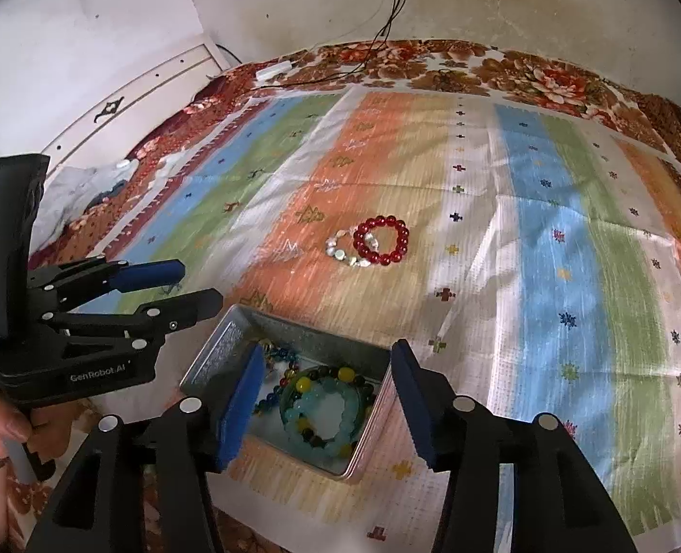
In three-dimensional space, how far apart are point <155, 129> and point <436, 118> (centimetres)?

Approximately 91.7 centimetres.

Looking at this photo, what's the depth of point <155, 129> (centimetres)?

Approximately 80.4 centimetres.

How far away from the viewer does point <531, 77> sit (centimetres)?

Approximately 58.5 centimetres.

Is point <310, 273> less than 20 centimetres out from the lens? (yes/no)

No.

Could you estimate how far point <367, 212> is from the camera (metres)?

Approximately 0.376 metres.

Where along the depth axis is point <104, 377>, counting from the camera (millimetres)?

Approximately 87 millimetres.

